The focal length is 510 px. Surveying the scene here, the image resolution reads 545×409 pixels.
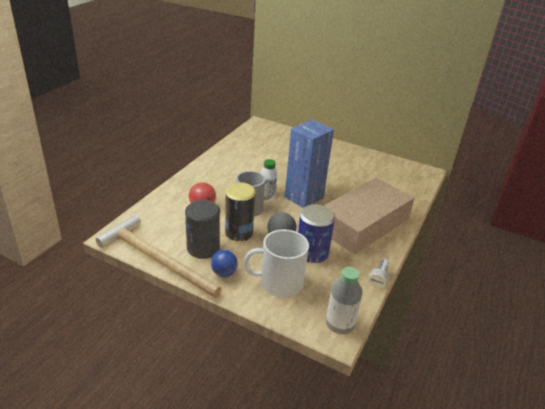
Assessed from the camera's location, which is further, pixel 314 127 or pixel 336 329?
pixel 314 127

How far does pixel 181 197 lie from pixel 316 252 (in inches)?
15.56

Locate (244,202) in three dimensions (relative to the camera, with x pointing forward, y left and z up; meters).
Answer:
(1.090, 0.060, 0.004)

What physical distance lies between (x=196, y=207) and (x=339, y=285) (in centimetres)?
34.5

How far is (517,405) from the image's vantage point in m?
1.905

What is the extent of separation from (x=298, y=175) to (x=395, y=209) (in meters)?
0.241

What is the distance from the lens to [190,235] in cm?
106.9

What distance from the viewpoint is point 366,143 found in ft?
5.097

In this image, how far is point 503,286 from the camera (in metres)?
2.421

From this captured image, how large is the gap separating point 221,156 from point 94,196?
156.5cm

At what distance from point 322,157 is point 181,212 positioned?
36.4cm

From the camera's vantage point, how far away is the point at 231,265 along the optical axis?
40.47 inches

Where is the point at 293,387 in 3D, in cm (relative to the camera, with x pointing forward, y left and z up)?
(188.9, -7.9, -67.3)

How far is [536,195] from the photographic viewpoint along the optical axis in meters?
2.619

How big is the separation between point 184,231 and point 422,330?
137.2cm

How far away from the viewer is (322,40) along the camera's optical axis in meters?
1.456

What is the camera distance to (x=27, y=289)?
2185 mm

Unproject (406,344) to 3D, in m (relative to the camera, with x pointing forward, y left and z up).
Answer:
(2.097, -0.541, -0.565)

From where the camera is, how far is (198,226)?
1.043m
